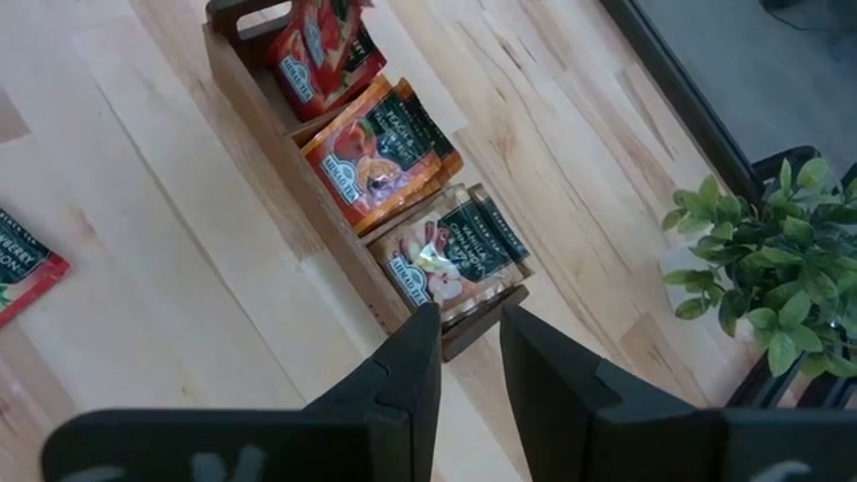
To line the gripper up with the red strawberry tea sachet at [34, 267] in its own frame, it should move 22 cm left and 4 cm down.
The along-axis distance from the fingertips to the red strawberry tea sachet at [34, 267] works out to 12 cm.
